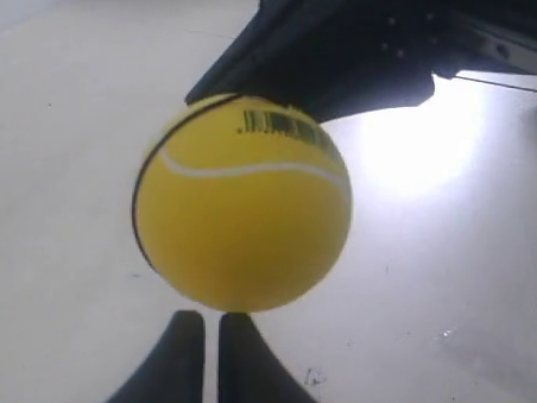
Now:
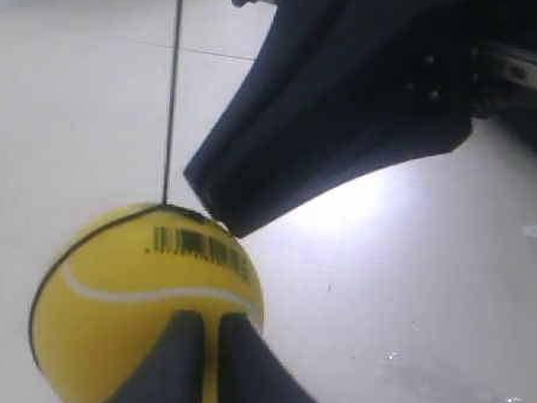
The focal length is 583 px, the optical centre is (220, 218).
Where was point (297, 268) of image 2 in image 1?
[355, 248]
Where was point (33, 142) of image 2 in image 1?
[105, 122]
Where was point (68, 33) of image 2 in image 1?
[135, 23]
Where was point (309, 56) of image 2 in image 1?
moved
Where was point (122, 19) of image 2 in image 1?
[187, 11]
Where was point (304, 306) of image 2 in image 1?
[361, 283]
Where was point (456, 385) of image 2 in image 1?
[509, 364]
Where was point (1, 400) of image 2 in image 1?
[83, 345]
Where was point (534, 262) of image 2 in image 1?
out of view
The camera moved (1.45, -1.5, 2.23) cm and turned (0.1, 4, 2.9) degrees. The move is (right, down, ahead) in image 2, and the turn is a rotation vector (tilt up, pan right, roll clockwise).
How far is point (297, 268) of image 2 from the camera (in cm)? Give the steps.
Match in image 1: (355, 248)
Lens distortion: small
Without the rotation = (355, 248) rotated by (-0.1, -4, -2.9) degrees = (314, 243)
Disparity in y = 243 - 268 = -25 px
Pixels from centre = 243 - 218 = 25 px
Depth = (focal length * move down - pixels from centre * move ahead) / disparity = (583 * (-1.5) - 25 * 2.23) / (-25) = (-874.5 - 55.75) / (-25) = -930.25 / (-25) = 37.2 cm
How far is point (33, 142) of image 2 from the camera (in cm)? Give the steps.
Match in image 1: (105, 122)
Lens distortion: small
Without the rotation = (105, 122) rotated by (-0.1, -4, -2.9) degrees = (57, 129)
Disparity in x = 57 - 33 = 24 px
Pixels from centre = 57 - 220 = -163 px
Depth = (focal length * move right - pixels from centre * move ahead) / disparity = (583 * 1.45 - (-163) * 2.23) / 24 = (845.35 - (-363.49)) / 24 = 1208.84 / 24 = 50.4 cm
